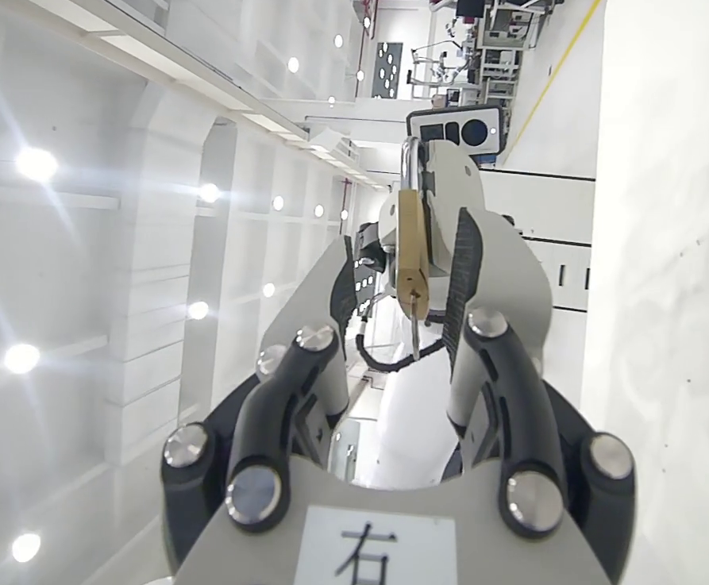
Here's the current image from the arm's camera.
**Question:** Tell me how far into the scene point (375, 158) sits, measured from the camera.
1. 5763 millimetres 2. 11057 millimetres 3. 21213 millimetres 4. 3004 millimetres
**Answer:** 1.

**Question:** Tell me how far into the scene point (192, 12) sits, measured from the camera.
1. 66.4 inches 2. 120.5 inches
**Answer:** 2.

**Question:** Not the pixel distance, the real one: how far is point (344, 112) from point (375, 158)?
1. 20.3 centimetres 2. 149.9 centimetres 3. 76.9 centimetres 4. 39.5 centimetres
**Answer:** 2.

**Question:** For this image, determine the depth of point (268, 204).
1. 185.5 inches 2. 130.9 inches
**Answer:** 1.

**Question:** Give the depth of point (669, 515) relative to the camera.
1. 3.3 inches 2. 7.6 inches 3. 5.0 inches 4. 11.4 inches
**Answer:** 4.

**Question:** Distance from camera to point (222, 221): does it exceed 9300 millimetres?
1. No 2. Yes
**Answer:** 1.

